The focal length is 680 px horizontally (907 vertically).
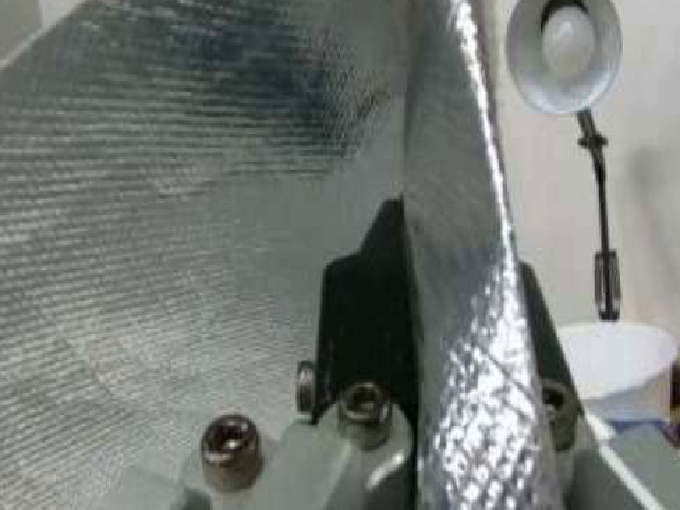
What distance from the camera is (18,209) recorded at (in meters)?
0.15

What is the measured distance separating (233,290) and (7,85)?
6.2 centimetres

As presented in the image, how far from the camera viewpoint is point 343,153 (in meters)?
0.17

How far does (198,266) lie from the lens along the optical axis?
0.17 m

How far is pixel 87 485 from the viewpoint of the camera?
0.17 m

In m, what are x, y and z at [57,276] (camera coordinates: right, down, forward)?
(-0.064, 0.004, 0.155)

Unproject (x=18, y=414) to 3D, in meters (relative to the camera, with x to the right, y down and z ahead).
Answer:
(-0.074, 0.027, 0.158)

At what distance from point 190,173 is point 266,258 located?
2.5 centimetres

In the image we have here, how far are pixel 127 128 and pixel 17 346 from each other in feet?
0.15

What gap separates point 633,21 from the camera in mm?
939

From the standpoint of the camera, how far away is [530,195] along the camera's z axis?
1249 millimetres

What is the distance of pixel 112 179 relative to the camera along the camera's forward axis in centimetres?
15.4

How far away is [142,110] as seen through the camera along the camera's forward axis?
15.1 cm

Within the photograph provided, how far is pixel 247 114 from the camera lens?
15.7 cm

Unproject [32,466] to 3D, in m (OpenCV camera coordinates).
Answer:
(-0.072, 0.037, 0.161)

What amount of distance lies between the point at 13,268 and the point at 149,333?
1.29 inches
